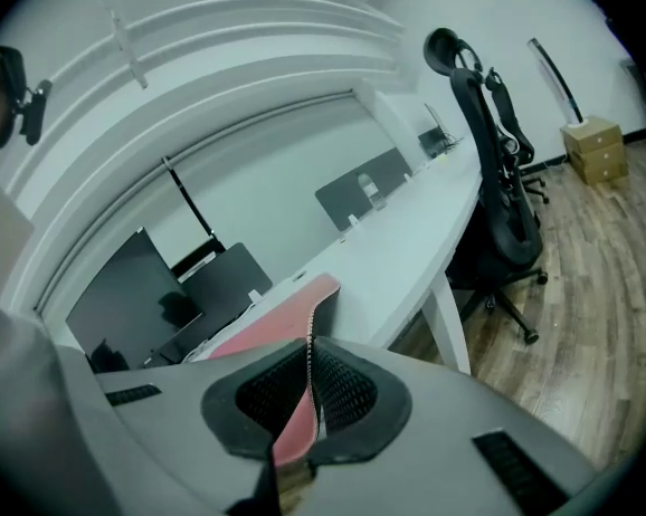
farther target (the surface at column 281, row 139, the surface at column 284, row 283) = surface at column 281, row 139
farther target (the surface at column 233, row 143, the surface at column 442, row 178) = surface at column 233, row 143
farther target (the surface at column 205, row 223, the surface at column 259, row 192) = surface at column 259, row 192
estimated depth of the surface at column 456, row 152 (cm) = 84.7
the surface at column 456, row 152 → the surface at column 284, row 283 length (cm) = 133.2
